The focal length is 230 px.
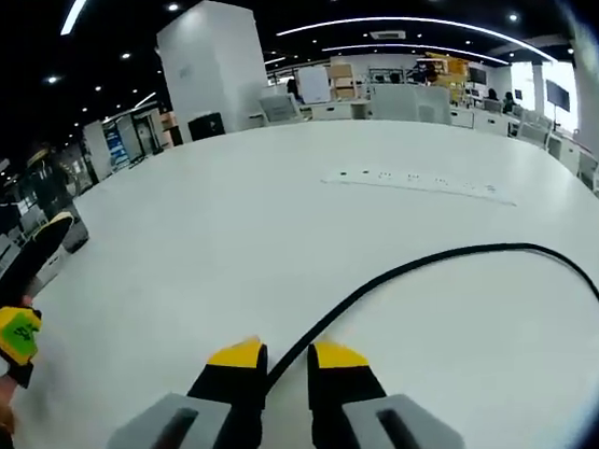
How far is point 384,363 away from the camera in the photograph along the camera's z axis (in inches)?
4.20

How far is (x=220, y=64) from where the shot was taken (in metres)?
2.049

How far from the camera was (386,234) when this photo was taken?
0.205 metres

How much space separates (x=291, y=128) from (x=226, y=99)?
1.965 meters

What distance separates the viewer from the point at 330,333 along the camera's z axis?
13.1 cm

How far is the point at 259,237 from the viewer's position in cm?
23.2

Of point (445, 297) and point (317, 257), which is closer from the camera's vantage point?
point (445, 297)

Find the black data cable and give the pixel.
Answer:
(455, 252)

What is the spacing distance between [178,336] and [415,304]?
0.173 m

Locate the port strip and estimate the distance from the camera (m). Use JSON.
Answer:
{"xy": [412, 182], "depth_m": 0.288}

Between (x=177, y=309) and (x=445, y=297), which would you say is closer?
(x=445, y=297)

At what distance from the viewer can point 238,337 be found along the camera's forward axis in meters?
0.136

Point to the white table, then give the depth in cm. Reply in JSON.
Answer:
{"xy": [175, 239], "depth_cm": 25.9}

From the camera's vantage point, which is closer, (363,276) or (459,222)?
(363,276)

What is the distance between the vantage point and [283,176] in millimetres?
375

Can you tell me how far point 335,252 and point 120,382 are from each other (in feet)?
0.695

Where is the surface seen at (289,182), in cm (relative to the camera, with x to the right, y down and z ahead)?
(-1.5, -6.5, 34.7)

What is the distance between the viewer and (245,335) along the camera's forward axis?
137mm

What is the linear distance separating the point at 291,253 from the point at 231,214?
0.404 feet

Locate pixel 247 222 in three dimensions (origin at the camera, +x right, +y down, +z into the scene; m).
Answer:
(-0.061, -0.003, 0.263)
